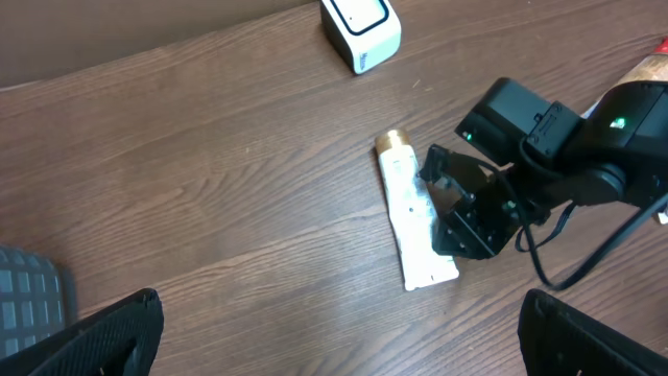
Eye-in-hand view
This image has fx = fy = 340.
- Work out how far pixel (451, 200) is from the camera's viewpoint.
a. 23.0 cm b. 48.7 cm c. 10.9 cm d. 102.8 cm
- b
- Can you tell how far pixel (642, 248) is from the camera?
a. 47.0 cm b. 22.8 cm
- a
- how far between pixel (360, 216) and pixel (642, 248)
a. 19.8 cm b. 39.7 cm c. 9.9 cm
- b
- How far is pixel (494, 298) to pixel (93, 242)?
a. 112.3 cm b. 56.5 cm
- b
